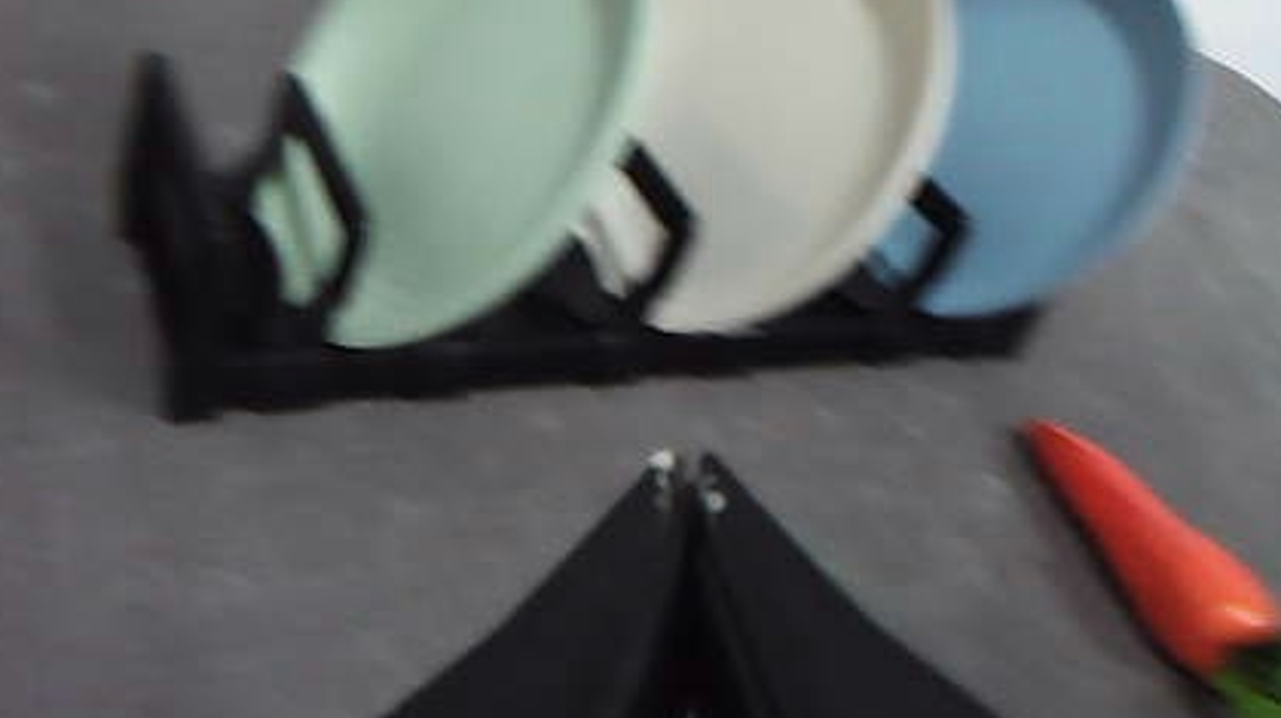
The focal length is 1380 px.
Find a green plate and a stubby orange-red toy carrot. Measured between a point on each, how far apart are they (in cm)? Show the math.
Green plate: at (469, 65), depth ≈ 55.6 cm
Stubby orange-red toy carrot: at (1203, 603), depth ≈ 50.1 cm
Offset across the image ≈ 33.8 cm
Depth offset = 55.6 − 50.1 = 5.5 cm
Total distance = √(offset across the image² + depth offset²) = √(33.8² + 5.5²) = 34.2 cm
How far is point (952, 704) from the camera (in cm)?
8.6
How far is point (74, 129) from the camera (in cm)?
60.2
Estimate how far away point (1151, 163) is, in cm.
60.3
